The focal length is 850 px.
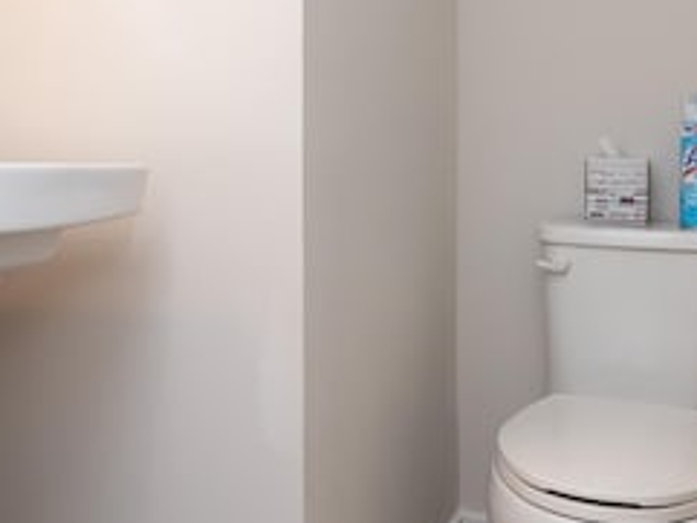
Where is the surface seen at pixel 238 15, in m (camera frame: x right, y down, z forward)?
(-0.16, -0.36, 1.19)

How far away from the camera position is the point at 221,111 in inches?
47.9

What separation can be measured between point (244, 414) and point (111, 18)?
2.11 feet

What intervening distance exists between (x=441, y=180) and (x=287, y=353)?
29.7 inches

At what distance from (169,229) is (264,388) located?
28 centimetres

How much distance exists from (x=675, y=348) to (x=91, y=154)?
1107 mm

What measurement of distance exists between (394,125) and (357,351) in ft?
1.41

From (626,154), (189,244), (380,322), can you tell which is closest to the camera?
(189,244)

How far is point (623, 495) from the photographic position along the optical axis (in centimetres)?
116

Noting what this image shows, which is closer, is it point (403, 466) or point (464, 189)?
point (403, 466)

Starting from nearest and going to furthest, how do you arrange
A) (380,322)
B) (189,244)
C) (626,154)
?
(189,244) < (380,322) < (626,154)

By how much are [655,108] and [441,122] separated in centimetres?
43

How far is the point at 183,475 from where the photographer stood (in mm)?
1277

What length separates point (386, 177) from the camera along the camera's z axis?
1.50 meters

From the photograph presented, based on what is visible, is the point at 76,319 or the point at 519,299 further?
the point at 519,299

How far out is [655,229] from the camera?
1693 millimetres

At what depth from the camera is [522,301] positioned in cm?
189

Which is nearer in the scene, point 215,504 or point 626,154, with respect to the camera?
point 215,504

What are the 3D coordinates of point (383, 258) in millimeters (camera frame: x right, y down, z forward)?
(55, -7, 1495)

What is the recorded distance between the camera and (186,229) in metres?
1.25

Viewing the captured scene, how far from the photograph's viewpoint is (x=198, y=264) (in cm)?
125

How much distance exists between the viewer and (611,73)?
1808 mm

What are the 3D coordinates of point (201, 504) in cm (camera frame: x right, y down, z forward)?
(-22, 36, 127)
